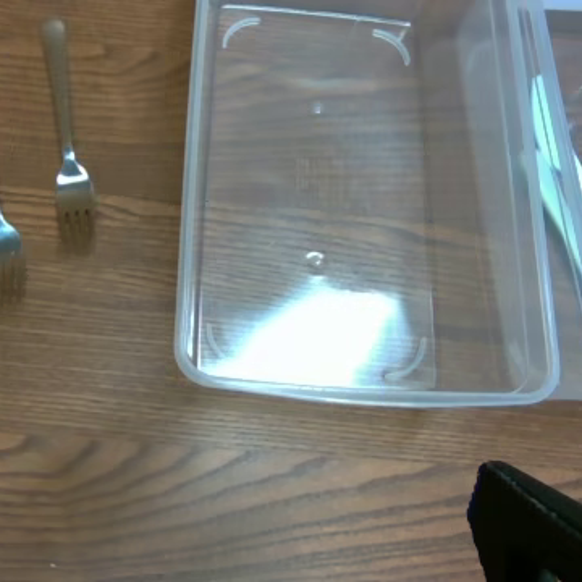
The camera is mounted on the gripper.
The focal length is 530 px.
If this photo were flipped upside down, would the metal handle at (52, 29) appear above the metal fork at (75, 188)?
No.

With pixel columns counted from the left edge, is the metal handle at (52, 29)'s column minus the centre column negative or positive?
Negative.

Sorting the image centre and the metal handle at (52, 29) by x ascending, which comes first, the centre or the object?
The object.

